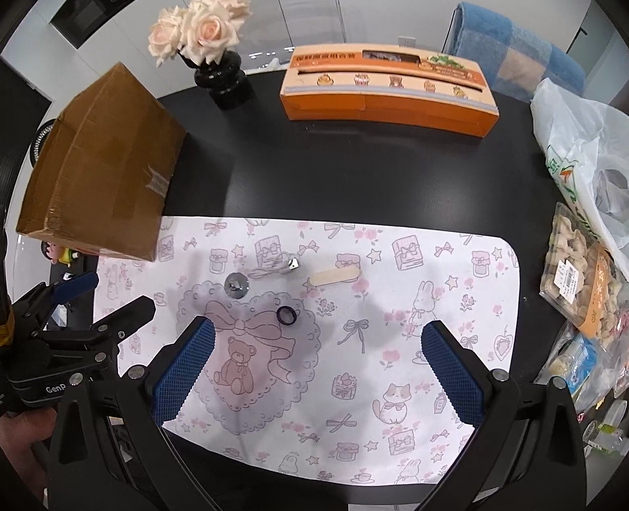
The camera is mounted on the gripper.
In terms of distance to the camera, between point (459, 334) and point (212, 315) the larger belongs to point (212, 315).
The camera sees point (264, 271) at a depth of 34.1 cm.
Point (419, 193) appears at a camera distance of 32.6 cm.
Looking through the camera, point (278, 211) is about 35.4 cm away.
